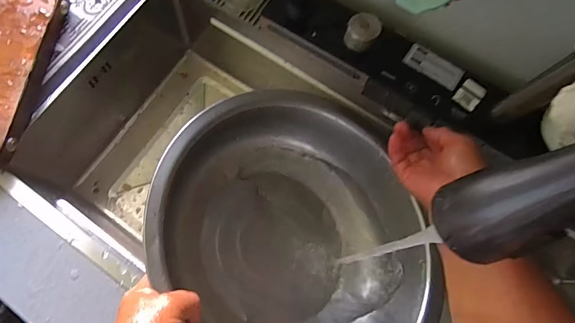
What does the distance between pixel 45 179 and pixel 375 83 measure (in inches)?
20.33

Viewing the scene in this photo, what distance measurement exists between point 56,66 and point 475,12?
2.033 feet

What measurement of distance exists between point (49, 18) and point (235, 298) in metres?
0.45

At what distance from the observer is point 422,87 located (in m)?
0.51

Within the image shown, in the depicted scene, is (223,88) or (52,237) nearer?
(52,237)

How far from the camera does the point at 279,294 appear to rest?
51.4 cm

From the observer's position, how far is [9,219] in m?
0.45

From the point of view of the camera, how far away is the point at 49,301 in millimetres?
436

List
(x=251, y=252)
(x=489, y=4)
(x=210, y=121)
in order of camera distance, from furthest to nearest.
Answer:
(x=489, y=4), (x=251, y=252), (x=210, y=121)

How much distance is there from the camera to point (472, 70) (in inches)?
20.71

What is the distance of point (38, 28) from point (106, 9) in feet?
0.32

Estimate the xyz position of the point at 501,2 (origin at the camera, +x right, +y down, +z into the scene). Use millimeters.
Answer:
(303, -230, 598)

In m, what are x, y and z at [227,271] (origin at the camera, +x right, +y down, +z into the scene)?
(-0.078, 0.137, 0.504)

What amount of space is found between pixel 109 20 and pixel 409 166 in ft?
1.48

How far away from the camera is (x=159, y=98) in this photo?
2.351ft

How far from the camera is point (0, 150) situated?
44.3 cm

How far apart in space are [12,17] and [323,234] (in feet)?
1.69

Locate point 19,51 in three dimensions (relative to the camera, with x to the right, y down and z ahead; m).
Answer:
(-0.351, -0.144, 0.472)

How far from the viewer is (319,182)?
0.58 meters

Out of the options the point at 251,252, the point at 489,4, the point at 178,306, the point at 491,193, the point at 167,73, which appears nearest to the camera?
the point at 491,193

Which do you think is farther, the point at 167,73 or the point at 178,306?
the point at 167,73

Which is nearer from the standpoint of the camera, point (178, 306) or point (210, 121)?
point (178, 306)

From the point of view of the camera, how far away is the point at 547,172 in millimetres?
212
